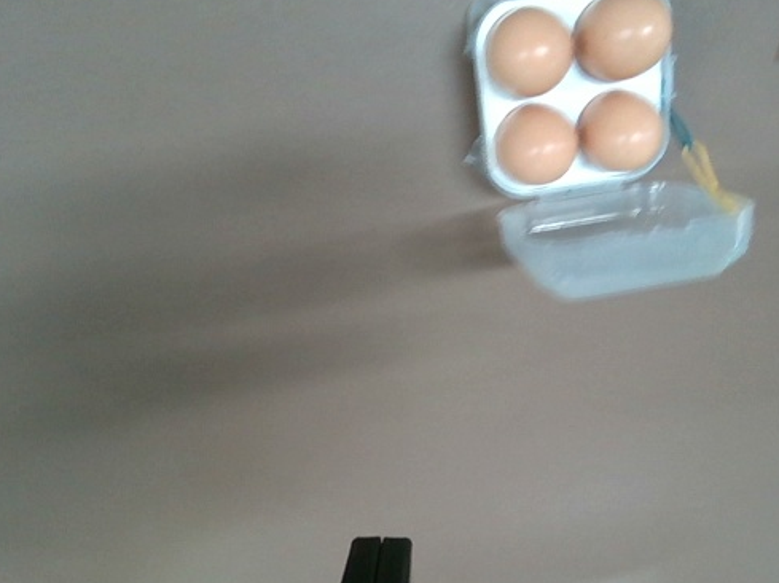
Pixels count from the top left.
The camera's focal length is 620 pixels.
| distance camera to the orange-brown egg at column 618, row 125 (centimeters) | 31 |
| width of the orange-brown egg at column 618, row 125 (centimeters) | 4 |
